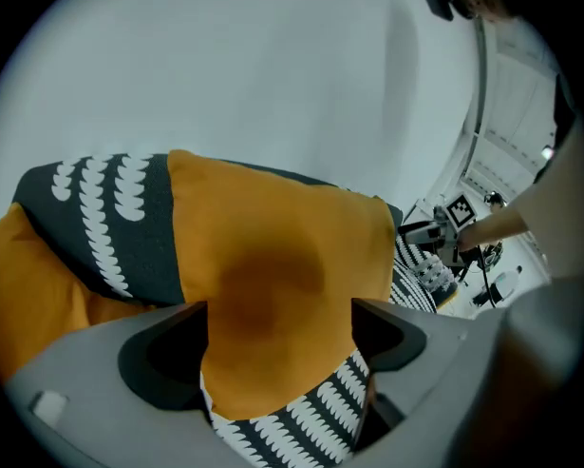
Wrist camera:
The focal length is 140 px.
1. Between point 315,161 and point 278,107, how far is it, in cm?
15.4cm
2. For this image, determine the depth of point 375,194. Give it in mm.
581mm
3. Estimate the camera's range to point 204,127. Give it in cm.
18.3cm
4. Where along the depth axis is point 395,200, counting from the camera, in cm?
74.3cm
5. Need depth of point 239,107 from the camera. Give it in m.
0.188m
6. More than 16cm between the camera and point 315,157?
Yes
